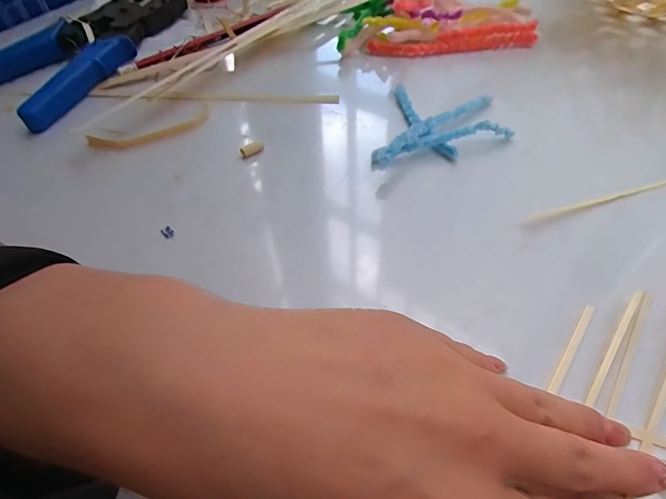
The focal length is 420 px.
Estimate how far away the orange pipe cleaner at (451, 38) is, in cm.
31.9
